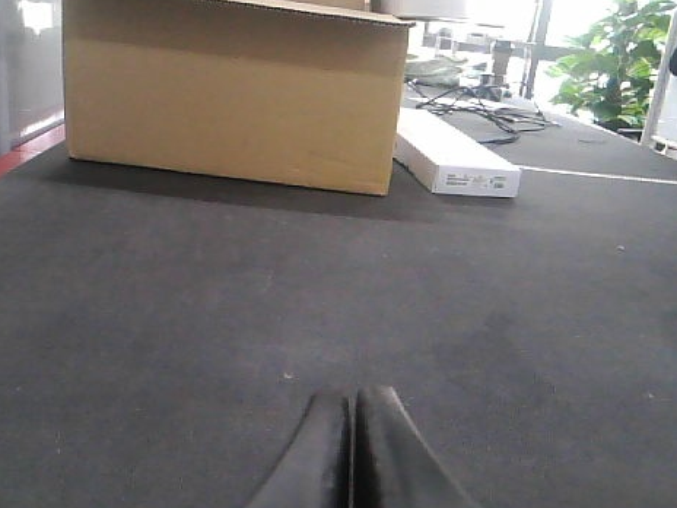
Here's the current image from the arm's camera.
How much is the distance from the point at <311, 102> to the point at <333, 167> (cm)? Reply in plain English. Answer: The point at <333, 167> lies at a distance from the point at <311, 102> of about 9.3 cm.
Please report the distance between the lens and the point at <635, 218>. (Unit: cm) Reply in plain English. Answer: In this image, the depth of the point at <635, 218> is roughly 107.1 cm.
I need to know which is nearer the camera, the point at <528, 170> or the point at <311, 102>. Reply in plain English. Answer: Of the point at <528, 170> and the point at <311, 102>, the one in front from the camera's view is the point at <311, 102>.
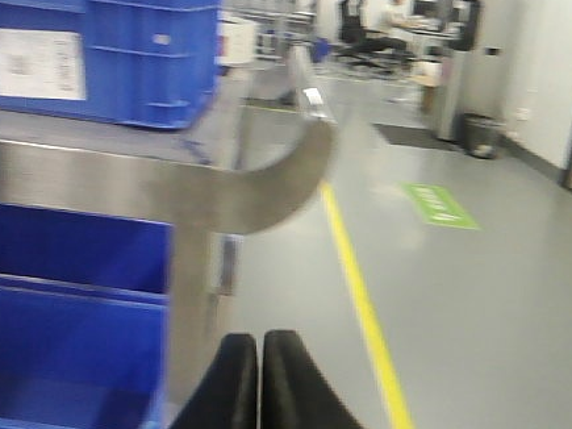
How much is the distance from the point at <571, 340> to the point at <324, 415> (cm)? Reply in plain English. Answer: The point at <324, 415> lies at a distance from the point at <571, 340> of about 240.2 cm.
Please report the distance between the lens and the point at <197, 76>. (Unit: cm) Reply in plain English. Answer: In this image, the depth of the point at <197, 76> is roughly 76.1 cm.
I need to know which is nearer the camera, the point at <571, 340> or the point at <447, 423>. Reply in plain English. Answer: Of the point at <571, 340> and the point at <447, 423>, the one in front from the camera's view is the point at <447, 423>.
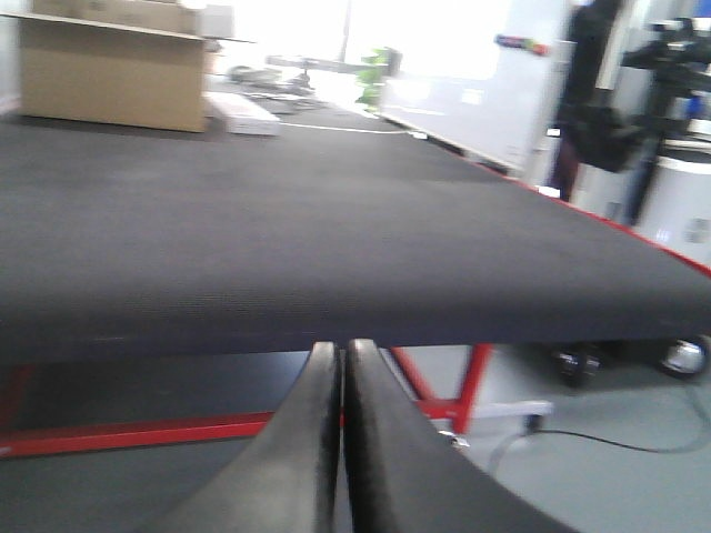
How much is the distance from the point at <352, 218> to the point at <261, 212> (cm)? Reply in plain English. Answer: The point at <261, 212> lies at a distance from the point at <352, 218> of about 14.7 cm.
Please report the distance between the lens and the point at <261, 212>. (Unit: cm) Reply in plain English. Answer: In this image, the depth of the point at <261, 212> is roughly 85.4 cm.
I need to know which is nearer the camera, the point at <534, 40> or the point at <441, 210>. Reply in plain English. Answer: Of the point at <534, 40> and the point at <441, 210>, the one in front from the camera's view is the point at <441, 210>.
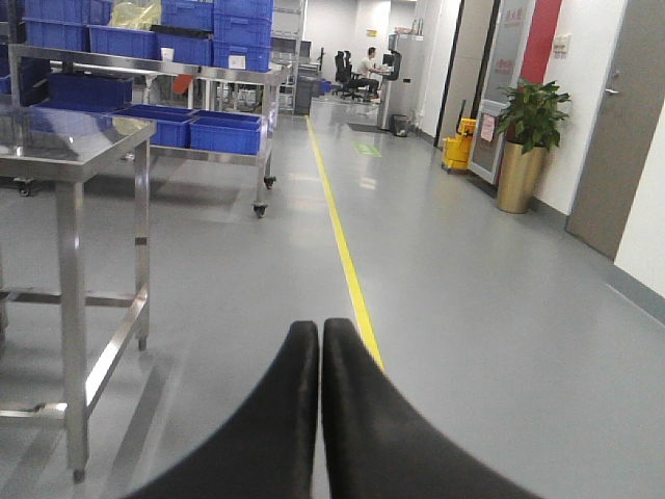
How much is the distance from the point at <557, 245> to the point at <558, 331> (cm)? Reply in plain English. Answer: The point at <558, 331> lies at a distance from the point at <557, 245> of about 126.3 cm.
Please report the distance between the lens and the point at <463, 273>. (Unit: cm) Reply in plain English. Answer: In this image, the depth of the point at <463, 273> is roughly 269.9 cm.
I need to know which is nearer the camera, the point at <204, 121> or the point at <115, 454>. Reply in plain English. Answer: Of the point at <204, 121> and the point at <115, 454>, the one in front from the camera's view is the point at <115, 454>.
